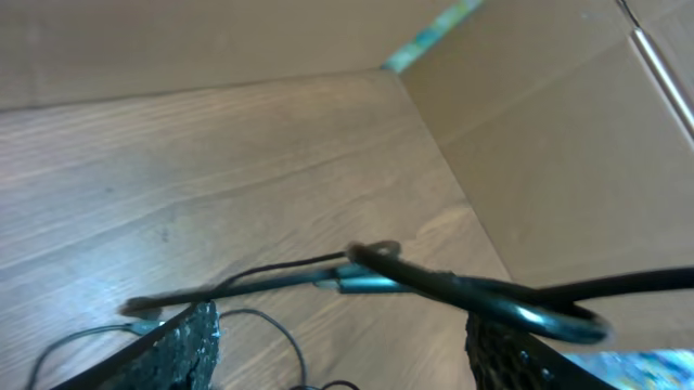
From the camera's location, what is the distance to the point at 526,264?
847mm

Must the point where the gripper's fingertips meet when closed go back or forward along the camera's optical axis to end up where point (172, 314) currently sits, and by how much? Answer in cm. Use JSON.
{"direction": "forward", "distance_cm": 30.6}

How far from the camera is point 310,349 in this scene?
0.49 meters

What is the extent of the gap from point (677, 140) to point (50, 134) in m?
0.93

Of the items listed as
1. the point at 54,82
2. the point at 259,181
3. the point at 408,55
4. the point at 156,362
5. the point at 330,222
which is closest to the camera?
the point at 156,362

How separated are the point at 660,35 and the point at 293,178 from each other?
65.2cm

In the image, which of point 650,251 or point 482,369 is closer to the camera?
point 482,369

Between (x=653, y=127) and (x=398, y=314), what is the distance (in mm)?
560

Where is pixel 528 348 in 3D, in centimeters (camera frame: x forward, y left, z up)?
(6.9, -3.6, -3.0)

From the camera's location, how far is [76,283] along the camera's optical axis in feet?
1.17

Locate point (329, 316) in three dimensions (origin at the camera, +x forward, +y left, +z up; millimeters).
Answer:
(525, 28, -181)

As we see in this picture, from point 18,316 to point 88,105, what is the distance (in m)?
0.25

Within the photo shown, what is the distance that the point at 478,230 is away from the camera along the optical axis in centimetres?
87.2

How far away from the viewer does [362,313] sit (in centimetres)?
56.6

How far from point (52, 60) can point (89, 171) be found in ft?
0.40

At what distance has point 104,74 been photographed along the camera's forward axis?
40.1 cm

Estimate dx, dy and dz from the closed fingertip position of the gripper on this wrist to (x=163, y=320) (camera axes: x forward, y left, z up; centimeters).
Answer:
(29.8, 20.7, -10.6)

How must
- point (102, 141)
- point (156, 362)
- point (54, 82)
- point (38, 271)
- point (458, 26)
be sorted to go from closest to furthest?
point (156, 362) → point (38, 271) → point (54, 82) → point (102, 141) → point (458, 26)

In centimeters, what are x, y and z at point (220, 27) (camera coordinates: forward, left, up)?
(43.0, 15.7, 20.7)

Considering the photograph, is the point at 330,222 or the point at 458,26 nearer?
the point at 330,222

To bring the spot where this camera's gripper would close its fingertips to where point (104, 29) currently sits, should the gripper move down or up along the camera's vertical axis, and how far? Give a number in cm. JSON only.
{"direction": "up", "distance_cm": 19.9}

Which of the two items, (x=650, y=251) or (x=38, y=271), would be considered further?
(x=650, y=251)

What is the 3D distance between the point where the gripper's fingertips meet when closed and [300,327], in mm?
429

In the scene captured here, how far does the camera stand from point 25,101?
37.7 centimetres

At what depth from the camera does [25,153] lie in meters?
0.37

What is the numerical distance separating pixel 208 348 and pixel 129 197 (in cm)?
39.5

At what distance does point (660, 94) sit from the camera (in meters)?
0.60
